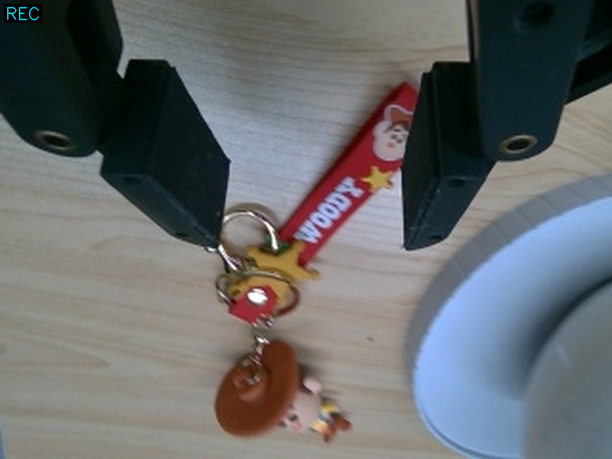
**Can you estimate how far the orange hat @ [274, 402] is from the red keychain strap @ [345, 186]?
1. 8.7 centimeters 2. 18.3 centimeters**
1

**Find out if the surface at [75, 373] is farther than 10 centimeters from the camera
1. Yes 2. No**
1

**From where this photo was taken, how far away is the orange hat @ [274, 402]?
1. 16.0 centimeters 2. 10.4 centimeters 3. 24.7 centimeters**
1

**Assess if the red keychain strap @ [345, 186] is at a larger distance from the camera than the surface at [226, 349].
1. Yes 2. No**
2

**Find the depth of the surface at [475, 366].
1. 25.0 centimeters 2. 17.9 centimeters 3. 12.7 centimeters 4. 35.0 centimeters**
2

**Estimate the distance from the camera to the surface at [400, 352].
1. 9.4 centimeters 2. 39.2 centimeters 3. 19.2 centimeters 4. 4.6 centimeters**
3

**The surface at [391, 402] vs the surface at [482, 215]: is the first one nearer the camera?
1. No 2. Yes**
1

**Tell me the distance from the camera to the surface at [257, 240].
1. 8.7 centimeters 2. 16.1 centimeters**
2

